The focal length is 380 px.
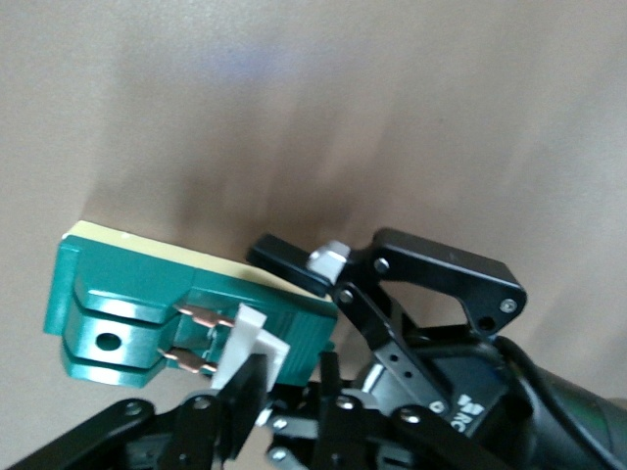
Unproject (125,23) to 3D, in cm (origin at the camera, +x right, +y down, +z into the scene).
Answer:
(-6.9, -7.8, 13.7)

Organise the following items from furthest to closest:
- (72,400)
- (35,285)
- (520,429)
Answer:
(72,400) > (35,285) > (520,429)

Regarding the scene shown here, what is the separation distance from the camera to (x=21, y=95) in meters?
0.140

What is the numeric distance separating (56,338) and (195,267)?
8.4cm

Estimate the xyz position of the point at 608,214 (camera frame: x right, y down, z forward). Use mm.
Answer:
(161, -12, 206)

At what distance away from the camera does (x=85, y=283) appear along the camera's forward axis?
12.9 centimetres

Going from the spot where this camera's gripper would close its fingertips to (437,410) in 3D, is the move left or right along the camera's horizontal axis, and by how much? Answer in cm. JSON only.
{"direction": "right", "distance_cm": 6.2}

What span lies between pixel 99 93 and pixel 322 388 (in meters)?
0.137

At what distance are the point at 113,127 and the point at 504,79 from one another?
16.7cm

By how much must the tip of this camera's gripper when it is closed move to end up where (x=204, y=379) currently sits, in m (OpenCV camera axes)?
(-0.049, 0.017, 0.040)

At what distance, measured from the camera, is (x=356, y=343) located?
0.691 ft

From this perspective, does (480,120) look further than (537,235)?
No

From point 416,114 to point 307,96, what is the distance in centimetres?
4.9

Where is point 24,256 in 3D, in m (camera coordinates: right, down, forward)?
(-0.126, 0.008, 0.162)

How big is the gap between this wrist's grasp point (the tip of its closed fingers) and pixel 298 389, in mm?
23

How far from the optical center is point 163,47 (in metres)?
0.142

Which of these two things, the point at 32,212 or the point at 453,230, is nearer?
the point at 32,212

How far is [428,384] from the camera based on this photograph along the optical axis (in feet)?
0.495

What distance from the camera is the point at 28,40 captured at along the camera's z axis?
13.4cm

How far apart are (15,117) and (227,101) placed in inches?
3.13

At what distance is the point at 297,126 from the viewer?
0.161m

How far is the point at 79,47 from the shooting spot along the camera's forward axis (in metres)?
0.137

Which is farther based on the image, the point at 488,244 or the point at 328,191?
the point at 488,244

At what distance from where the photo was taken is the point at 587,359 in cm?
24.7

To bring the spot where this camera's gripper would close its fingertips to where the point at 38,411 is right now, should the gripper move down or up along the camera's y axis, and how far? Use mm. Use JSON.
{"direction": "down", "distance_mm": 31}

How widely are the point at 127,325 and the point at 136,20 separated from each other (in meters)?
0.111

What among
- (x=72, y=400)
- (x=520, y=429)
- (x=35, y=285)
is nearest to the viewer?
(x=520, y=429)
